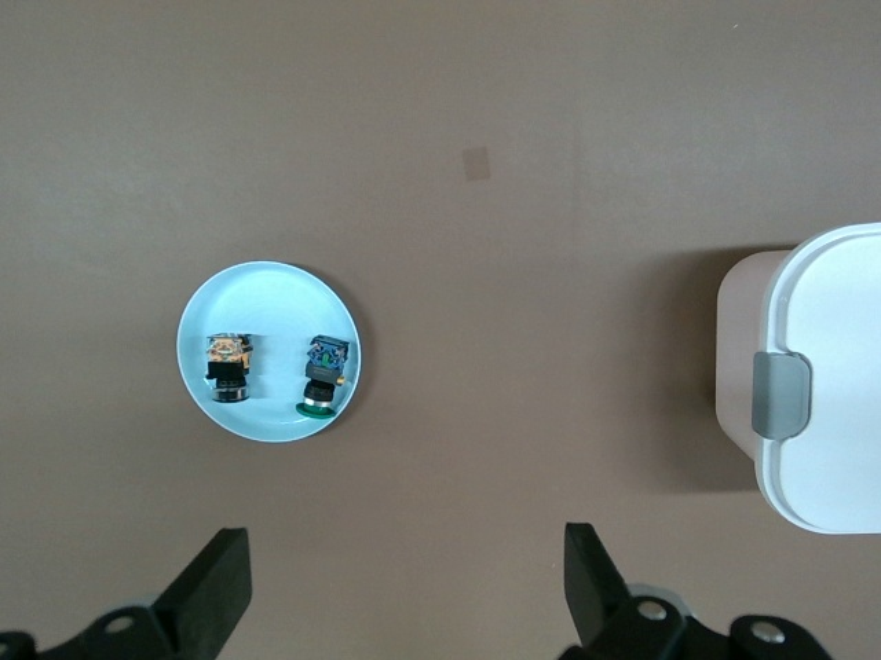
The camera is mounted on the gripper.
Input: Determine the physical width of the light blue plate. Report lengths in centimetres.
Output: About 18 centimetres, judging by the image.
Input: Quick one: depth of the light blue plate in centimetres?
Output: Roughly 54 centimetres.
